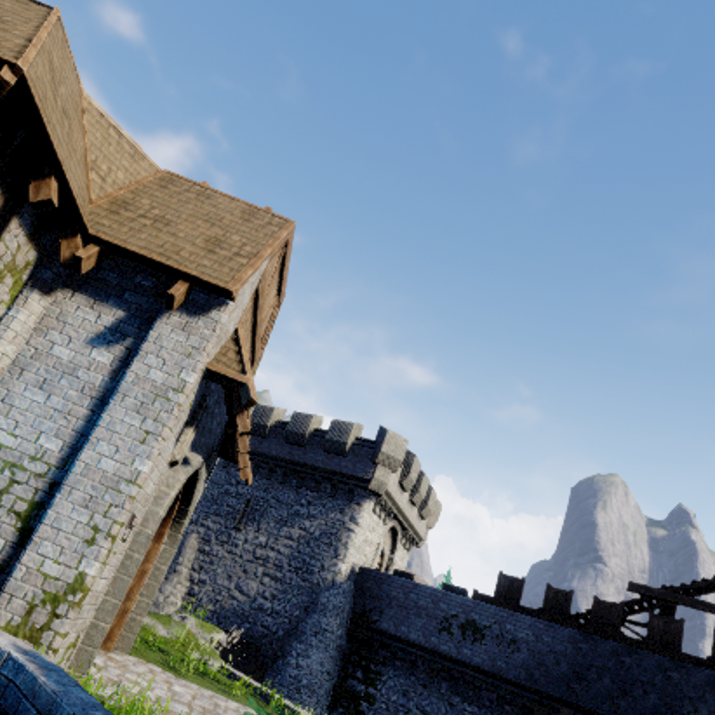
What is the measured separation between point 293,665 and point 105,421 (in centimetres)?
2075

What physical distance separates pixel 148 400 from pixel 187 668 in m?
8.09

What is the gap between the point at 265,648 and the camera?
25426 millimetres

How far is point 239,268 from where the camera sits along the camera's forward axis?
9413 millimetres

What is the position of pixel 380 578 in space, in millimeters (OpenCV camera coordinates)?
(1039, 10952, 27074)

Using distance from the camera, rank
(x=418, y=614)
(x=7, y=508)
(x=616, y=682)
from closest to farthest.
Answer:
(x=7, y=508), (x=616, y=682), (x=418, y=614)

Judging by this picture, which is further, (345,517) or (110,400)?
(345,517)

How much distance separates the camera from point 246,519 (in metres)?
29.3

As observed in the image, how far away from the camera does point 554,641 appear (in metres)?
22.5

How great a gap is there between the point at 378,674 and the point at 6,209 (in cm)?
2489

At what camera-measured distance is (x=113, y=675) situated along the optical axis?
865 cm

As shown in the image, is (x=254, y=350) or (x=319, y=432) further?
(x=319, y=432)

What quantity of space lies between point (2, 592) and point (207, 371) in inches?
160

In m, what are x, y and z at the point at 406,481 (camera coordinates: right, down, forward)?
(2.54, 6.76, 30.09)

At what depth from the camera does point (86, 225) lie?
8.39 meters

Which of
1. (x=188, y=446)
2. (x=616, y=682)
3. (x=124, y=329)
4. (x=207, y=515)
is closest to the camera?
(x=124, y=329)

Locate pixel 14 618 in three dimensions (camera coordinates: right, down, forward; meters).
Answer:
(-4.35, 3.31, 6.58)

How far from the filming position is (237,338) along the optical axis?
9.67 m

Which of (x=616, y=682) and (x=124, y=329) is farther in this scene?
(x=616, y=682)

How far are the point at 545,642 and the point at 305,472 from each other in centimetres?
1362

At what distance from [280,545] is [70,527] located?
22.2 metres

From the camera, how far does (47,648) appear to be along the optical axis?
6.53 meters

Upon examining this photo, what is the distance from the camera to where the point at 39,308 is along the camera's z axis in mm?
8334
